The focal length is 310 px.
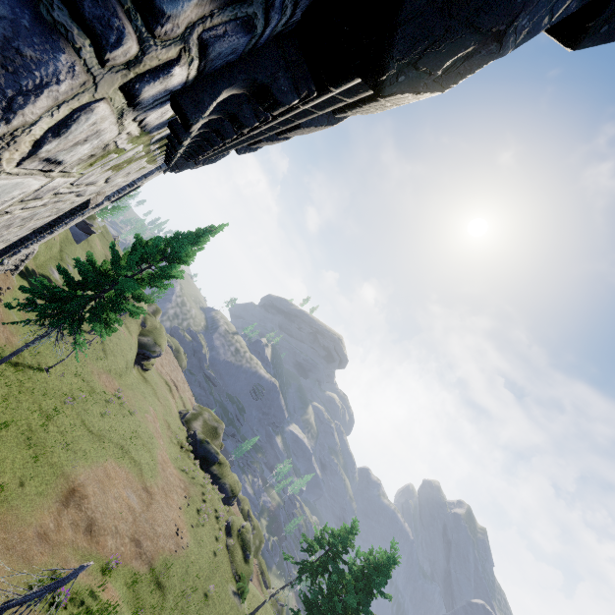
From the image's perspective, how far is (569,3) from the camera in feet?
5.14

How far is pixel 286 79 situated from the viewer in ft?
6.40

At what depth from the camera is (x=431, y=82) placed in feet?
11.0

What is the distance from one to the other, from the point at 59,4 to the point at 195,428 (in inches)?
2184

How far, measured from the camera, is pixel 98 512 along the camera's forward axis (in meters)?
18.5

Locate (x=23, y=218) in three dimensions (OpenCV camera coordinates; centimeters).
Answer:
(-304, -95, 333)

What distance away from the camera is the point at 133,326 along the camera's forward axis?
48738 millimetres

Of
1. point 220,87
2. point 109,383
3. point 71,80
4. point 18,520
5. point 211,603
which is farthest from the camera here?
point 109,383

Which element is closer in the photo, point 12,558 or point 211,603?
point 12,558

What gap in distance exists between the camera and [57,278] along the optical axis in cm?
3420

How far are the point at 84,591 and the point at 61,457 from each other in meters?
7.24

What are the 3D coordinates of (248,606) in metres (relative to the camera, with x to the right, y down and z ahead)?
(-5.90, 29.47, 31.26)

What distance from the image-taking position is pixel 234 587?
27.7 m

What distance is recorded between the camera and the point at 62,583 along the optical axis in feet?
29.9

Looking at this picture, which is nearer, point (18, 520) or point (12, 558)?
point (12, 558)

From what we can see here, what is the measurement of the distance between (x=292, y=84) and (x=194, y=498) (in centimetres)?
3851

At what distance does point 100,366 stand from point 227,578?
22793mm

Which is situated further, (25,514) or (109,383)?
(109,383)

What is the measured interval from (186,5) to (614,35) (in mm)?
2428

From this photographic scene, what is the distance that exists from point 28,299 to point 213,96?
18.7 meters

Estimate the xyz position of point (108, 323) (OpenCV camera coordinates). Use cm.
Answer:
(-1144, 92, 1797)

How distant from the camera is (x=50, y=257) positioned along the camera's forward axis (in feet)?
116

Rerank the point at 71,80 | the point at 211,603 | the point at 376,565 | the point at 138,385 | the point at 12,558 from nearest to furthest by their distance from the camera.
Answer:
the point at 71,80, the point at 12,558, the point at 211,603, the point at 376,565, the point at 138,385
